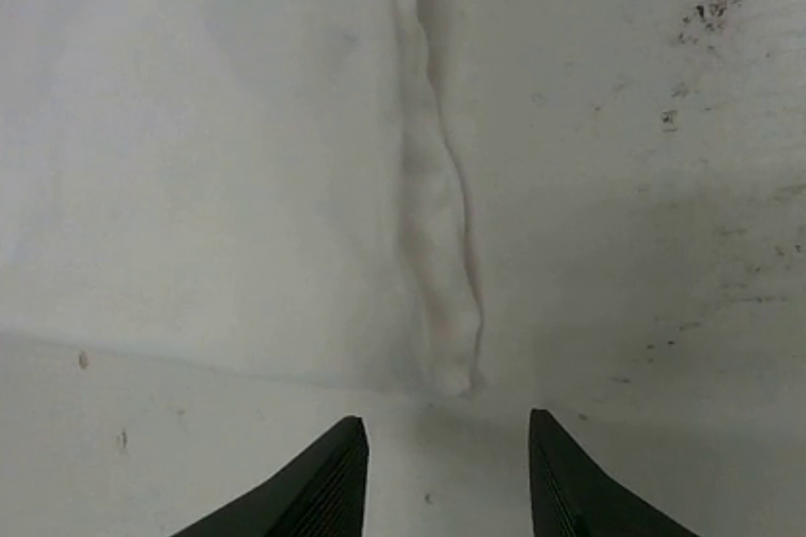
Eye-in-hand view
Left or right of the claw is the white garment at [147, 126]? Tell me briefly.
The lateral correction needed for the white garment at [147, 126] is to the left.
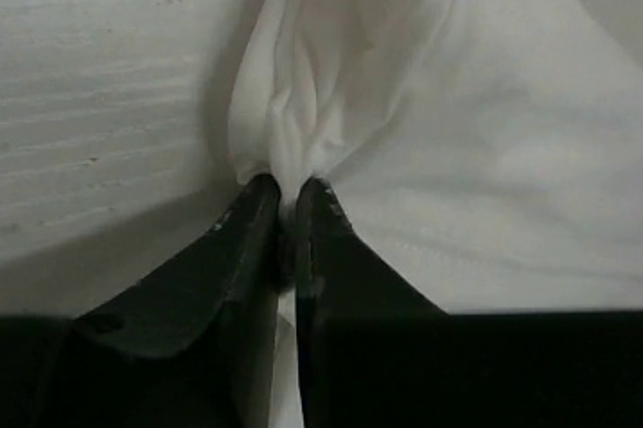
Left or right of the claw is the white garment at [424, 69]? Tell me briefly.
The lateral correction needed for the white garment at [424, 69] is to the right.
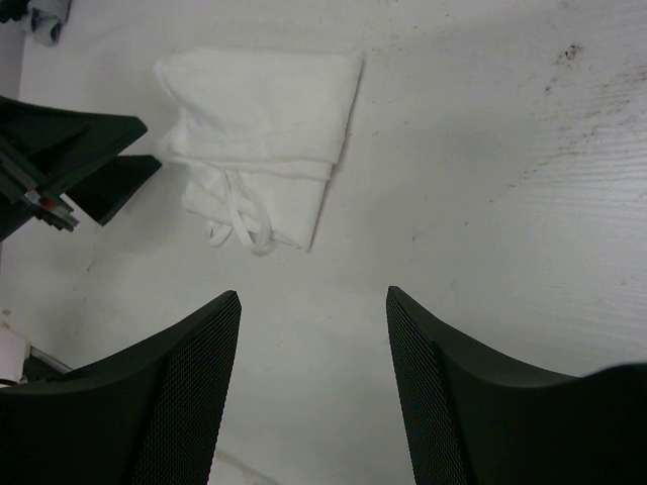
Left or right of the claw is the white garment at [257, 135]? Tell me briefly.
The lateral correction needed for the white garment at [257, 135] is to the left.
